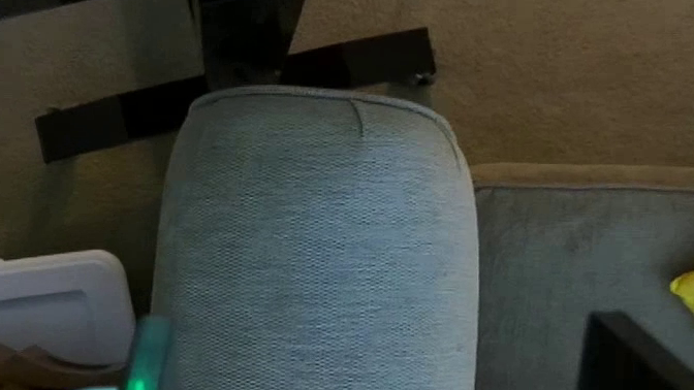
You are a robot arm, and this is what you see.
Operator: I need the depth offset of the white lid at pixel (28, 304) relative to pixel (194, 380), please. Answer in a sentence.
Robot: The white lid at pixel (28, 304) sits 0.477 m further back.
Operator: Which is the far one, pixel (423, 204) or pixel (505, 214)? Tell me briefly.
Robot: Farther: pixel (505, 214)
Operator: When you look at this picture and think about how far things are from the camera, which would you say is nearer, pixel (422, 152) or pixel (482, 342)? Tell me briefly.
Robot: Looks like pixel (422, 152).
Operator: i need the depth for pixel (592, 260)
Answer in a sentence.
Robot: The camera is 0.872 m from pixel (592, 260).
